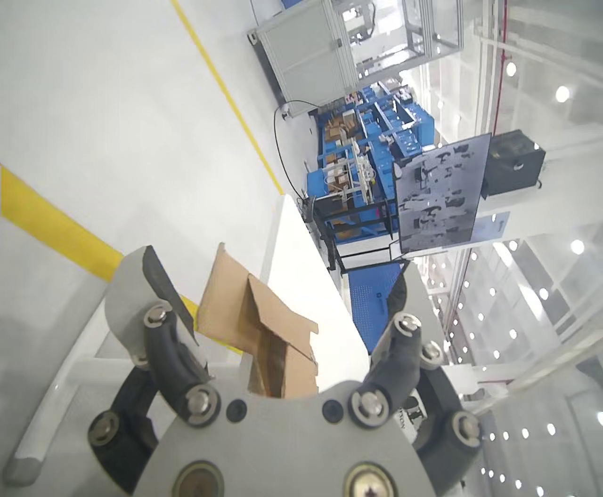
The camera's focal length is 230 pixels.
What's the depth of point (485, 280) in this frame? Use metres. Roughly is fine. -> 5.1
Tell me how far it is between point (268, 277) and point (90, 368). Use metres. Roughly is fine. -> 0.5
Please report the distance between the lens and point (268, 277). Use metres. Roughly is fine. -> 0.3
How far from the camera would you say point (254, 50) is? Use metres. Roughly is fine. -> 2.3
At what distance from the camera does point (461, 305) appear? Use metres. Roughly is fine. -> 6.0
